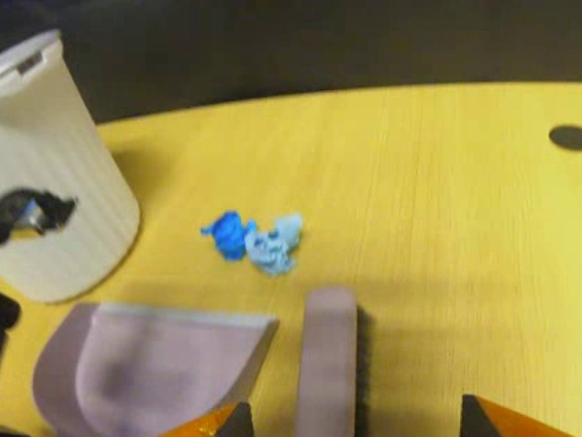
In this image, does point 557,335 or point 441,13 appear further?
point 441,13

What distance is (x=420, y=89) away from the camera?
1.828 feet

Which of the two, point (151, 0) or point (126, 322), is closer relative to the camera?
point (126, 322)

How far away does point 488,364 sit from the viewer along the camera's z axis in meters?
0.25

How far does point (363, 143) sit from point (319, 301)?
10.73 inches

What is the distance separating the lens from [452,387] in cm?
25.0

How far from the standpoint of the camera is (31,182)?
317 millimetres

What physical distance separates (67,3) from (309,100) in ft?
1.38

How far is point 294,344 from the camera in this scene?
0.32m

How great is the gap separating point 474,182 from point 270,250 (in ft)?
0.67

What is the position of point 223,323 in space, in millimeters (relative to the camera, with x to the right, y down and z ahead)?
(-55, 94, 339)

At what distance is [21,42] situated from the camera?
23.65 inches

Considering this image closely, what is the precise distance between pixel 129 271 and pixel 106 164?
12.1 centimetres

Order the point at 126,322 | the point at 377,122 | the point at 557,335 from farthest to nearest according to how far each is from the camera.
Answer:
the point at 377,122, the point at 126,322, the point at 557,335

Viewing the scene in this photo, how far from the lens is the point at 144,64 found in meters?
0.61

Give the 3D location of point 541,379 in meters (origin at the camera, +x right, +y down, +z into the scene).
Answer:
(0.157, 0.117, 0.232)

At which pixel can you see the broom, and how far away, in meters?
[320, 414], 0.218 meters

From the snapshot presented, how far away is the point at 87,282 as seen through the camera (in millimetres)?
397
